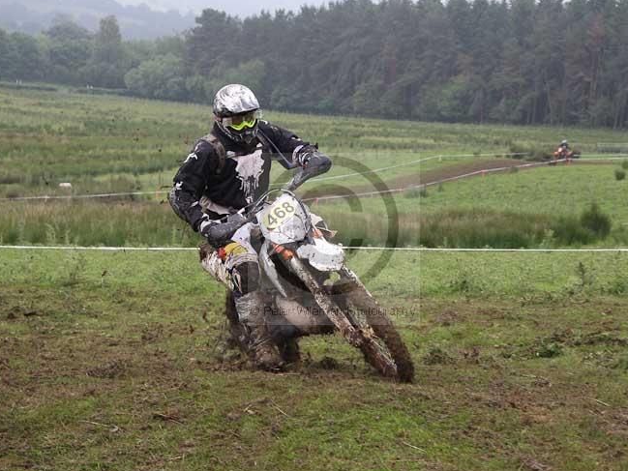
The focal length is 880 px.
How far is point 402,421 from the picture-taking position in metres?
6.39

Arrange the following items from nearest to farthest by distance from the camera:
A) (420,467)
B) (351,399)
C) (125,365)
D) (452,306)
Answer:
(420,467), (351,399), (125,365), (452,306)

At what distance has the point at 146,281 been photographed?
544 inches

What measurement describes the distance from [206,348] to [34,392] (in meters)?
2.61

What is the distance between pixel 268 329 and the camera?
8399mm

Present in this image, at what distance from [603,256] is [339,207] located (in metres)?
8.98

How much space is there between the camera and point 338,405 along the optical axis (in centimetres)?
665

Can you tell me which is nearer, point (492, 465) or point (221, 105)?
point (492, 465)

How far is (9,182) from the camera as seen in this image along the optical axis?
3145cm

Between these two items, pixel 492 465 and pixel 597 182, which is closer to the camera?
pixel 492 465

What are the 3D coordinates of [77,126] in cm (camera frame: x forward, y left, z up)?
(6695, 1778, 824)

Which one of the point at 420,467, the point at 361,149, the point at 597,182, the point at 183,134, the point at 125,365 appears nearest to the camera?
the point at 420,467

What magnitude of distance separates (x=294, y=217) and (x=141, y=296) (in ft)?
18.0

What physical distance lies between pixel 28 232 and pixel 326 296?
38.0 feet

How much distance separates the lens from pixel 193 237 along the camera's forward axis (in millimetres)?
17762

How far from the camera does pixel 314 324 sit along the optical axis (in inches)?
323

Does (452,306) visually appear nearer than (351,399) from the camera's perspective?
No

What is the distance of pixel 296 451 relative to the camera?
5986mm

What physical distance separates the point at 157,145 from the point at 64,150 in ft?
25.3

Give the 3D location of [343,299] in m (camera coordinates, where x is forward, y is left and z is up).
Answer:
(7.83, -0.26, -0.57)

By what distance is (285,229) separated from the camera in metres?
7.94

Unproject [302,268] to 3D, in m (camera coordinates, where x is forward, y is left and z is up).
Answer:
(7.83, 0.10, -0.29)

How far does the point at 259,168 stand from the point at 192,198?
2.76 feet
